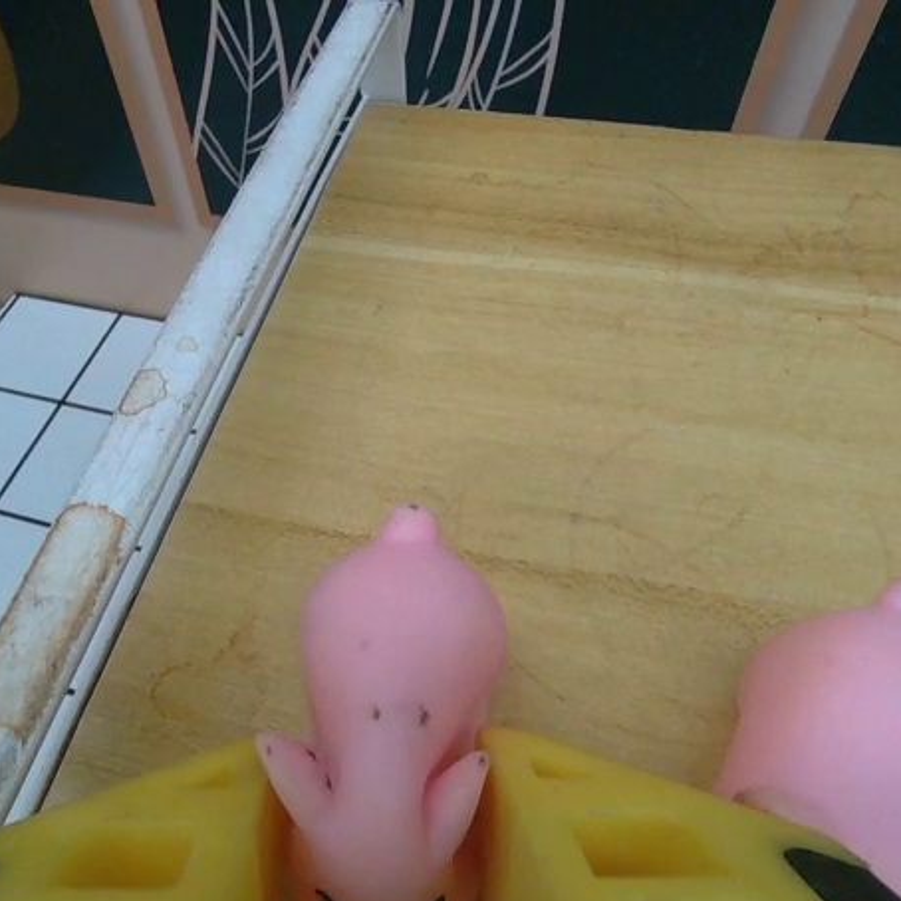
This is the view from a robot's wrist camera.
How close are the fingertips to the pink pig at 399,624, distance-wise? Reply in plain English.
The gap is 0.020 m.
